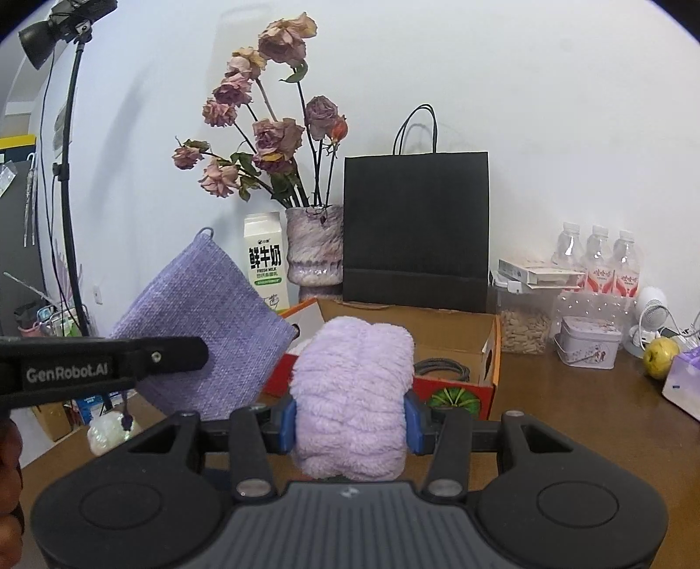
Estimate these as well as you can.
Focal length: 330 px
[request] Is the fluffy lilac towel at [353, 376] too wide to fit between gripper fingers that open to 7.5 cm?
[a] No
[b] Yes
[reply] [a] No
[request] The black bag at [416, 212] is the goal; which way does the fluffy lilac towel at [353, 376] move relative to the camera: farther or closer?
[a] closer
[b] farther
[reply] [b] farther
[request] Moving the fluffy lilac towel at [353, 376] toward the black bag at [416, 212]: up or down, as seen in the picture?
[a] down
[b] up
[reply] [b] up
